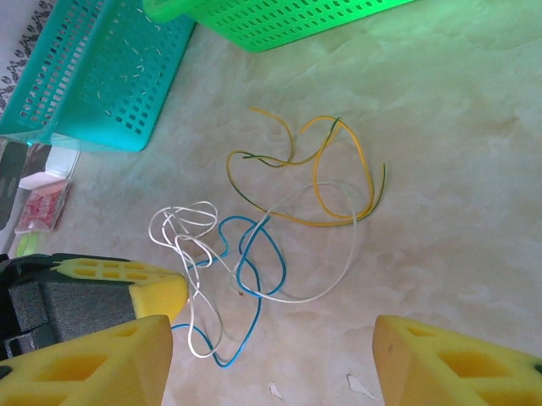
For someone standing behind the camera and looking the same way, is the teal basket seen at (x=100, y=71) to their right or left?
left
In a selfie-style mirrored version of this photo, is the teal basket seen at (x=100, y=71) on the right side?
yes
